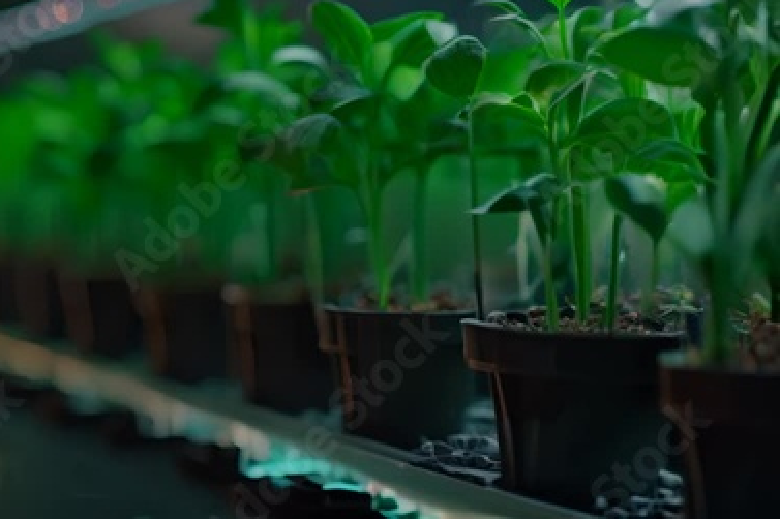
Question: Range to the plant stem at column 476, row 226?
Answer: 797mm

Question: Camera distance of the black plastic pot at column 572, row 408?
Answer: 695mm

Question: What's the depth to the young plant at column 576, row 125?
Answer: 720mm

